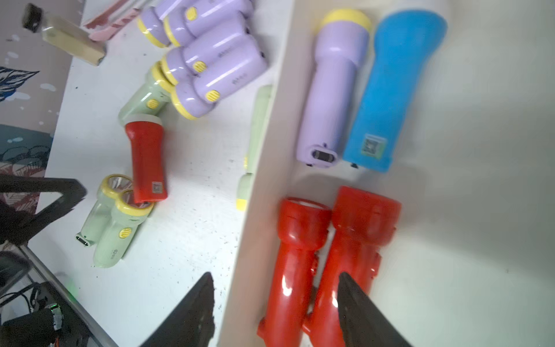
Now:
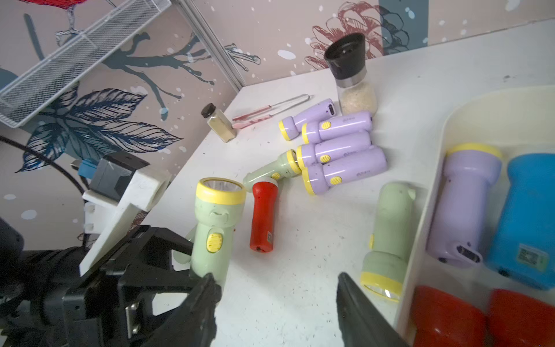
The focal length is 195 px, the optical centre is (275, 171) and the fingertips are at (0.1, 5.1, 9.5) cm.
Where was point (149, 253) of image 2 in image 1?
out of view
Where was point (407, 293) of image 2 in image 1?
[254, 212]
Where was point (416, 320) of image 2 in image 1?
[279, 233]
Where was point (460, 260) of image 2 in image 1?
[318, 163]
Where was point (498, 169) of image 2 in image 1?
[364, 42]
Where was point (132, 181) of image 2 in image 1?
out of view
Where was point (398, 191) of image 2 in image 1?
[267, 96]
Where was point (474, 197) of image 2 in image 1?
[335, 87]
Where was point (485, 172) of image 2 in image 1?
[348, 50]
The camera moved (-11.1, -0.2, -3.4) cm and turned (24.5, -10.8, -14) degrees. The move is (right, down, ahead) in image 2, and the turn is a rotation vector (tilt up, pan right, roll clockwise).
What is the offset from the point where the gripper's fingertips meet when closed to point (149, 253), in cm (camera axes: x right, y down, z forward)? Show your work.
Same point in image 1: out of view, so can't triangulate
Depth ≈ 19.7 cm
Right of the camera ≈ -12.8 cm
Down from the camera ≈ 7.8 cm
Offset = (right, down, depth) − fingertips = (-12.8, 7.8, 19.7) − (0.1, 5.1, 9.5) = (-12.9, 2.7, 10.2) cm
Between the fingers? no
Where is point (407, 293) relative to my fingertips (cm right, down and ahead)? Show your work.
Same point in image 1: (254, 212)
Lens distortion: small
Corrected for the turn = (254, 212) rotated by (-24.5, 10.8, 14) degrees = (268, 310)
Parallax in x = 268 − 407 = -139 px
Pixels from centre = 268 − 275 = -7 px
Depth = (focal length × move right − pixels from centre × move ahead) / parallax = (195 × (-11.1) − (-7) × (-3.4)) / (-139) = (-2164.5 − 23.8) / (-139) = -2188.3 / (-139) = 15.7 cm
Right of the camera ≈ 10.7 cm
Down from the camera ≈ 9.2 cm
Offset = (right, down, depth) − fingertips = (10.7, 9.2, 15.7) − (0.1, 5.1, 9.5) = (10.6, 4.1, 6.2) cm
Between the fingers? no
